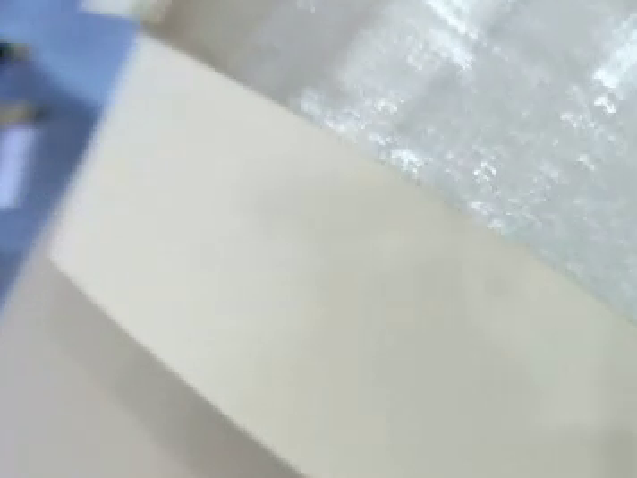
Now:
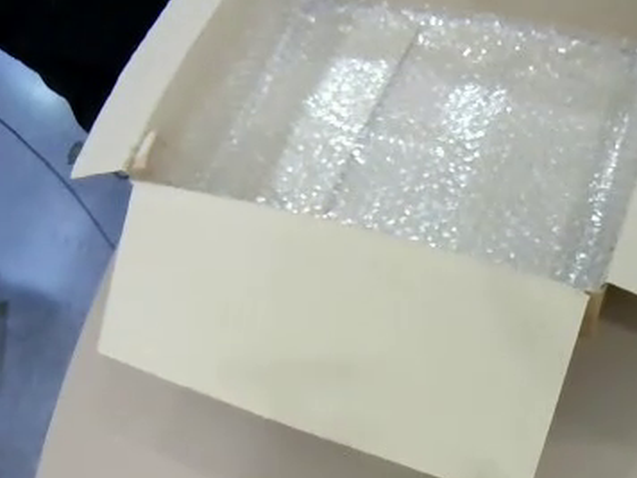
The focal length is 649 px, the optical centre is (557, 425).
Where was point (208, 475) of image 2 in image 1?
[171, 446]
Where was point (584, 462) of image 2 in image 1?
out of view
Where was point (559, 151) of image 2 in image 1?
out of view
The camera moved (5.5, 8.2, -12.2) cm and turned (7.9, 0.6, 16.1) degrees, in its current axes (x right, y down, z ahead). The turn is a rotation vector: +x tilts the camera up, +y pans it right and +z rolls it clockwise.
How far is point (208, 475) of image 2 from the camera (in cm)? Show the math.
Same point in image 1: (171, 446)
Lens distortion: too large to triangulate
Depth by eye: about 44.7 cm
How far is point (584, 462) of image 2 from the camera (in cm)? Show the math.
Same point in image 1: out of view, so can't triangulate
Depth by eye: about 44.8 cm
